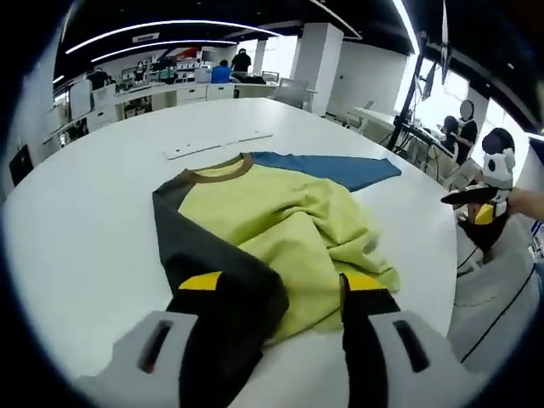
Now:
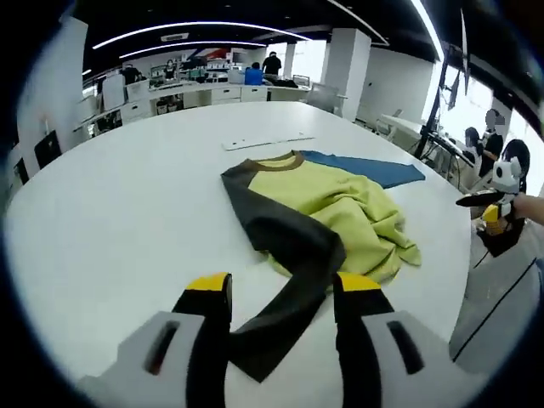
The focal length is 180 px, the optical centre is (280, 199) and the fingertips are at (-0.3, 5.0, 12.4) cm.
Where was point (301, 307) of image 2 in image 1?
[235, 367]
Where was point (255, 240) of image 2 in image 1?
[175, 283]
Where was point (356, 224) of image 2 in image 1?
[307, 255]
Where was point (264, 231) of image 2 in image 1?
[182, 274]
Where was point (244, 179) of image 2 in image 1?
[177, 197]
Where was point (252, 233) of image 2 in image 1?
[169, 275]
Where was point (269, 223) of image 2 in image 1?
[187, 262]
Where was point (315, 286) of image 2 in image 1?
[248, 343]
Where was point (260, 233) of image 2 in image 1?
[177, 276]
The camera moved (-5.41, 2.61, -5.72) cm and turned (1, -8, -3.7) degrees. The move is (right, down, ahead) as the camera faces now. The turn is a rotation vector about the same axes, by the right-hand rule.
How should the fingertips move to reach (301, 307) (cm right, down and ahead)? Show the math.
In image 1: (235, 367)
Lens distortion: too large to triangulate
Depth by eye: about 15.3 cm
Right of the camera: about 2.1 cm
Down from the camera: about 10.5 cm
Offset = (right, down, depth) - fingertips = (2.1, 10.5, 15.3) - (-0.3, 5.0, 12.4) = (2.4, 5.5, 2.9) cm
Between the fingers? no
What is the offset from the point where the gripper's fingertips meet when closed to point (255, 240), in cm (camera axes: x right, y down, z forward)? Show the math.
In image 1: (175, 283)
Lens distortion: too large to triangulate
Depth by eye: about 20.5 cm
Right of the camera = (x - centre x) * depth / focal length = (255 - 280) * 20.5 / 180 = -2.8 cm
Down from the camera = (y - centre y) * depth / focal length = (240 - 199) * 20.5 / 180 = 4.7 cm
Offset = (right, down, depth) - fingertips = (-2.8, 4.7, 20.5) - (-0.3, 5.0, 12.4) = (-2.5, -0.3, 8.1) cm
Between the fingers? no
